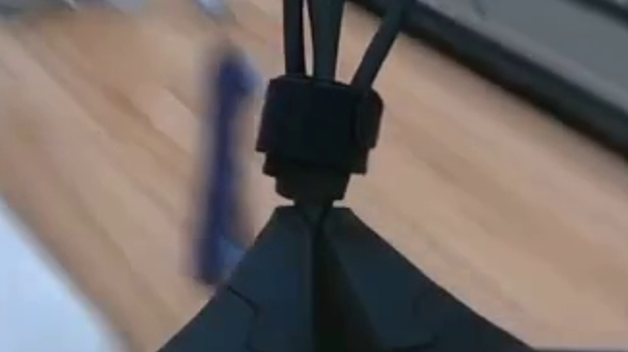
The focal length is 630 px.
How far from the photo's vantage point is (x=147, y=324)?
1.020ft

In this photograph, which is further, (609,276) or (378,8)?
(378,8)

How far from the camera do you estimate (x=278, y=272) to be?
79mm

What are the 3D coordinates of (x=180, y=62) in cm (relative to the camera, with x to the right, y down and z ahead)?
(-9.1, -7.7, 41.2)

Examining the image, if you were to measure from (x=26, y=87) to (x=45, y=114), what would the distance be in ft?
0.11

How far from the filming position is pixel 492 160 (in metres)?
0.35

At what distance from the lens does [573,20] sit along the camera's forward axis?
1.56m

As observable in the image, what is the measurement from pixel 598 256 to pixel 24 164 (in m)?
0.32

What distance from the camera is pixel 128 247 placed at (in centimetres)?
33.6

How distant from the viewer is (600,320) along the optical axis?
29.8 centimetres

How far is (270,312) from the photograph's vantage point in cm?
6.9

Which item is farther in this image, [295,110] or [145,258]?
[145,258]

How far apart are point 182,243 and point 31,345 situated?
9.0cm

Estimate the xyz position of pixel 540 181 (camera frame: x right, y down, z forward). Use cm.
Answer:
(11.7, 0.2, 34.0)

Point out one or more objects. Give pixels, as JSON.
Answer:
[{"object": "black band", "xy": [316, 143]}]

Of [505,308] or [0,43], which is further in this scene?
[0,43]

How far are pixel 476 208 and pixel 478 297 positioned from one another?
48 mm

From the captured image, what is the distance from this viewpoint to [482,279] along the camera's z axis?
1.024ft
